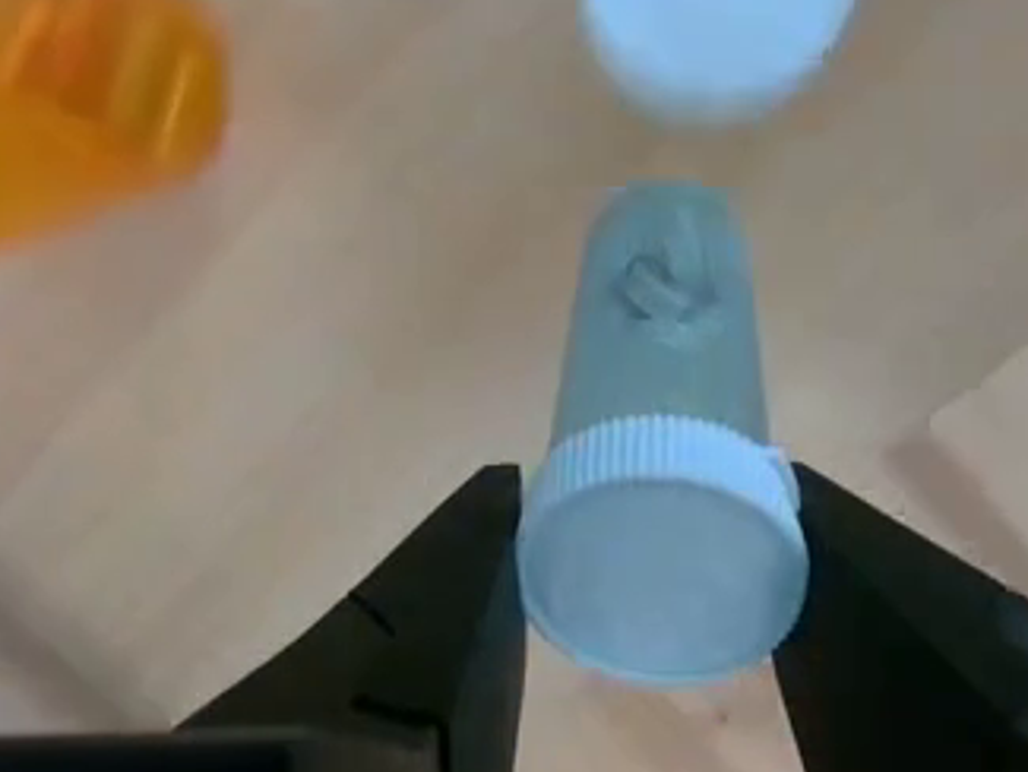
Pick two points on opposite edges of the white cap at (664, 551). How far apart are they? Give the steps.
Physical size: about 2.5 cm
Opposite edges: (664, 416), (664, 684)
Size in the image = 684 - 416 = 268 px
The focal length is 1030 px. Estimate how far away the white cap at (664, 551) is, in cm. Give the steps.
Depth = focal length * physical size / size in the image = 1030 * 2.5 / 268 = 9.6 cm
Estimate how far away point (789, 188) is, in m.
0.167
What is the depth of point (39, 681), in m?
0.413
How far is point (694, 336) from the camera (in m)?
0.109
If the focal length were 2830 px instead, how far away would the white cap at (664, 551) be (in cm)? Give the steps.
Depth = focal length * physical size / size in the image = 2830 * 2.5 / 268 = 26.4 cm
